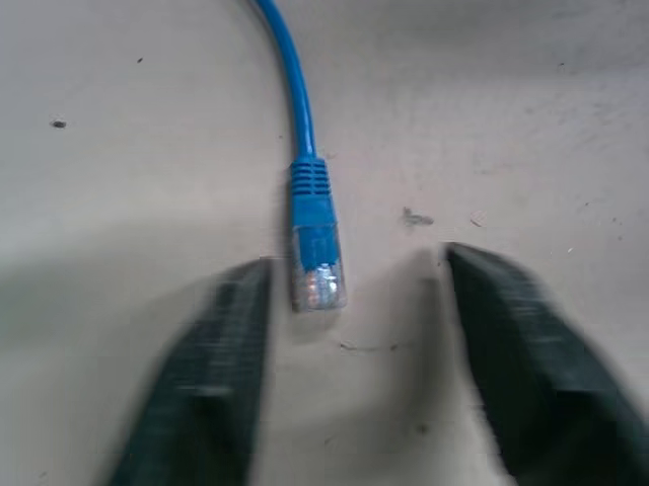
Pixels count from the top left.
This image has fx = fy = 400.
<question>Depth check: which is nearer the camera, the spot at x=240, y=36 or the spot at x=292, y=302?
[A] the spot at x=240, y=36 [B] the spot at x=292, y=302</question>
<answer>[B] the spot at x=292, y=302</answer>
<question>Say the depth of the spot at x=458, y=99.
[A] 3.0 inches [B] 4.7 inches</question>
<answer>[B] 4.7 inches</answer>
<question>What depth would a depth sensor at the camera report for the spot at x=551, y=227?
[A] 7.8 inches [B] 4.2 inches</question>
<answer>[B] 4.2 inches</answer>
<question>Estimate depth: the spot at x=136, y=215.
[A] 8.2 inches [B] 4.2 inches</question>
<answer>[B] 4.2 inches</answer>
